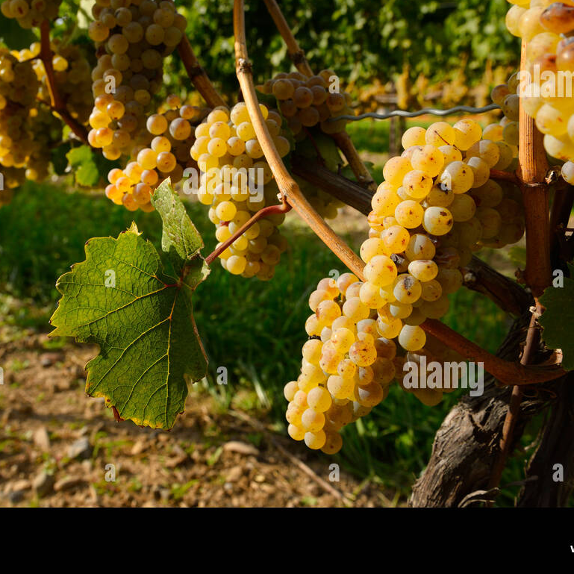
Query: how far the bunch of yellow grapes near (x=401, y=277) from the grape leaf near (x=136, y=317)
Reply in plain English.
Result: The actual distance between the bunch of yellow grapes near (x=401, y=277) and the grape leaf near (x=136, y=317) is close to 151 mm.
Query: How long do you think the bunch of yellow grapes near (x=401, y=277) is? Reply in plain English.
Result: In real life, the bunch of yellow grapes near (x=401, y=277) is about 178 mm long.
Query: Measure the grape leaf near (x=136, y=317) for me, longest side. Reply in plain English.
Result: In the real world, the longest dimension of the grape leaf near (x=136, y=317) is about 134 mm.
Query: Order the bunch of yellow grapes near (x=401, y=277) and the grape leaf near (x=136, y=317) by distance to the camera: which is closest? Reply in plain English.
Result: Of the two, the bunch of yellow grapes near (x=401, y=277) and the grape leaf near (x=136, y=317), the one nearest the camera is the bunch of yellow grapes.
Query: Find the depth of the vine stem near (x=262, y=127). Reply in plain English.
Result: The camera sees the vine stem near (x=262, y=127) at a depth of 395 mm.
